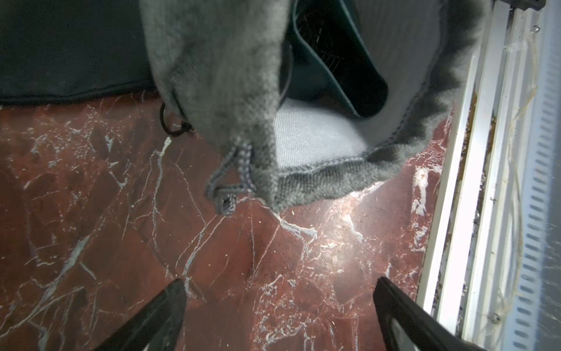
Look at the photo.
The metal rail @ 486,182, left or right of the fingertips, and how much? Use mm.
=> 248 mm right, more or less.
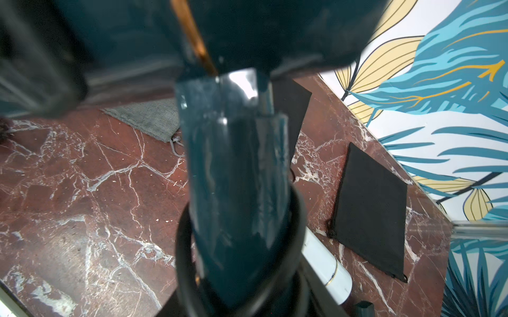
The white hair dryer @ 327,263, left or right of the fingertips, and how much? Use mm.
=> 130 mm right, more or less.
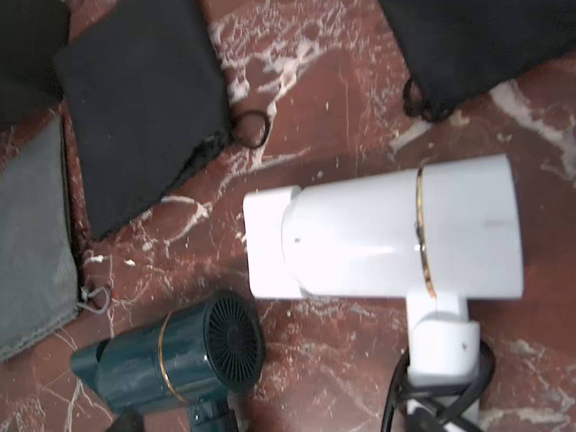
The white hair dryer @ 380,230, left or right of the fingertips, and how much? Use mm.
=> 54 mm right, more or less.
